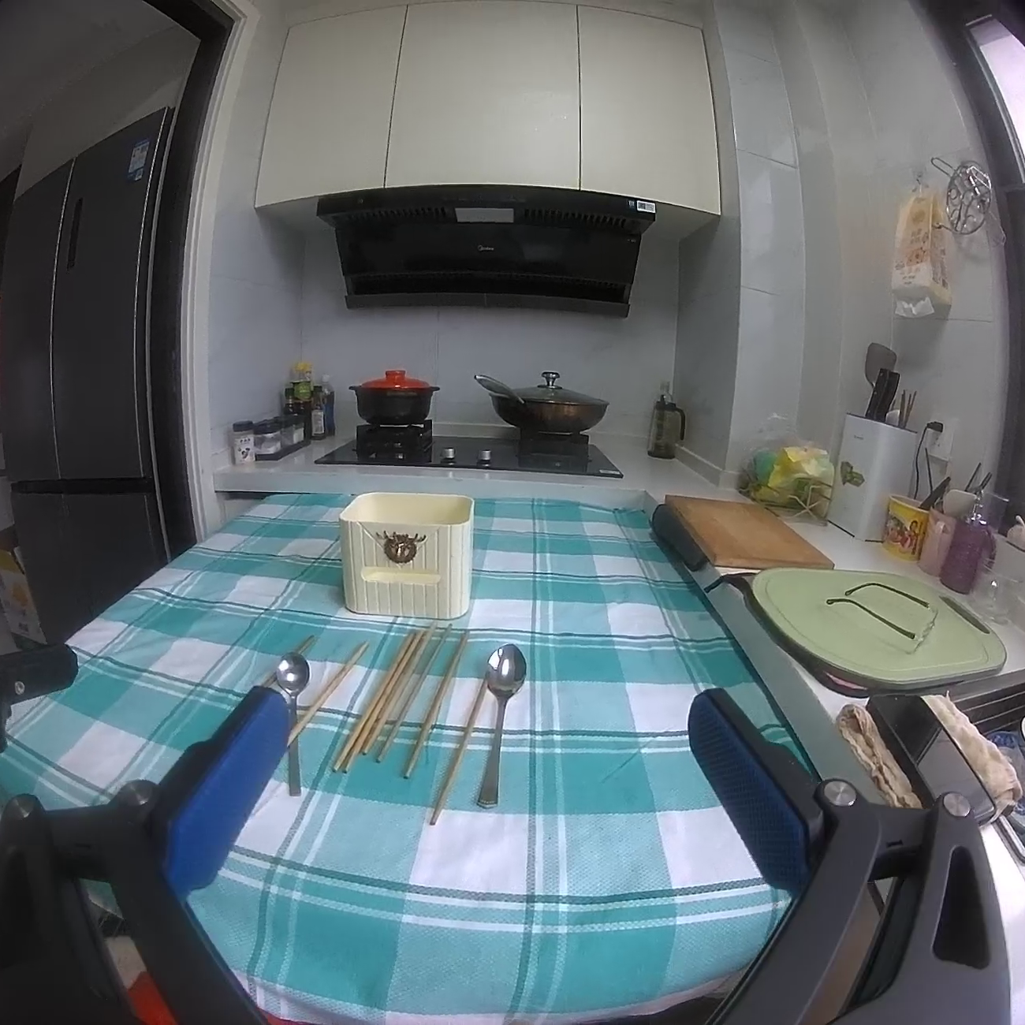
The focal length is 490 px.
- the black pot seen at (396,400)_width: 20 centimetres
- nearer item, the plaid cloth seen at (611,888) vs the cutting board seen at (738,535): The plaid cloth
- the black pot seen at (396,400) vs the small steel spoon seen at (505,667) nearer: The small steel spoon
